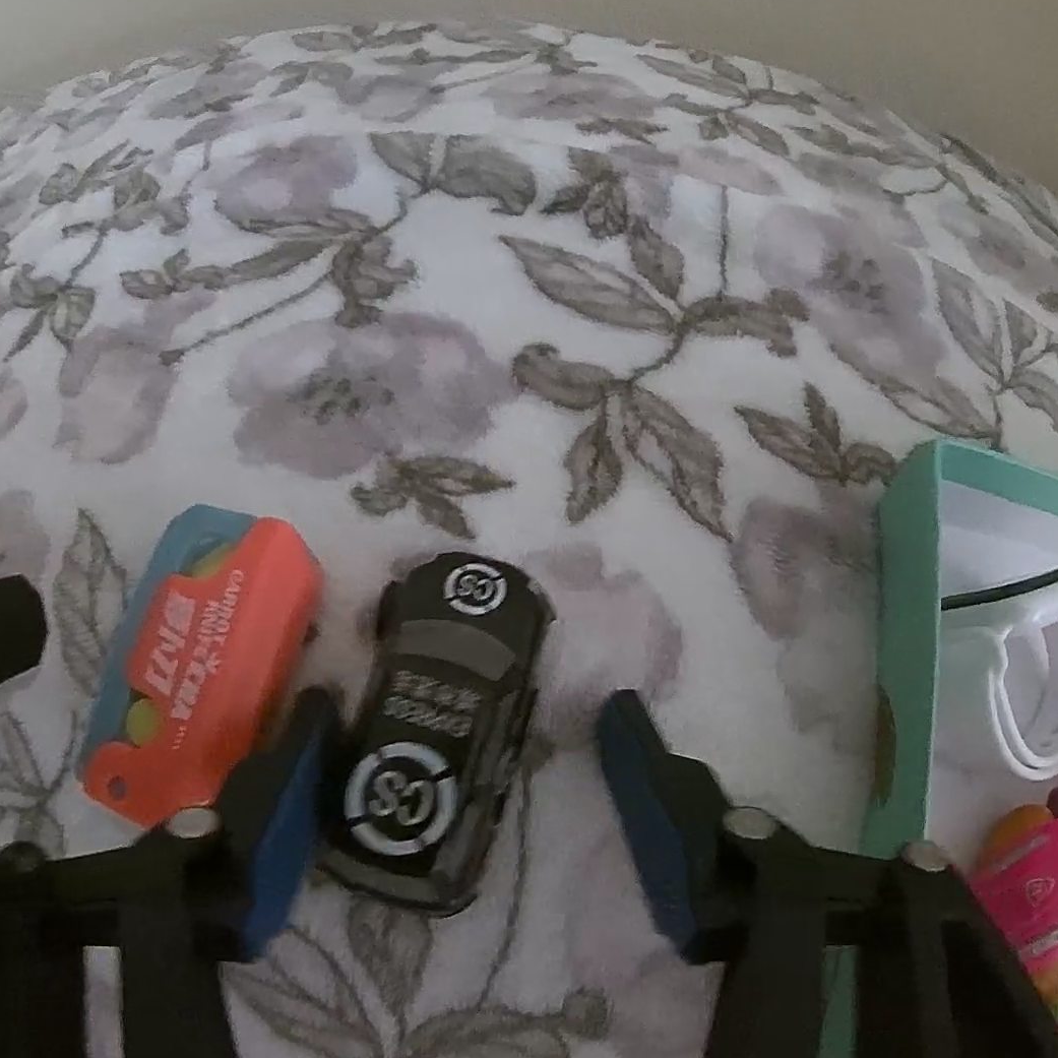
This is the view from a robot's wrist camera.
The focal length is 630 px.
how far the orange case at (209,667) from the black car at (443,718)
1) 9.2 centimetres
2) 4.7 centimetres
2
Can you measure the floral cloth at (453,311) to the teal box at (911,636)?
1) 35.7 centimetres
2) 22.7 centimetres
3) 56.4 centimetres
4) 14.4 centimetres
4
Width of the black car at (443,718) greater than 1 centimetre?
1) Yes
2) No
1
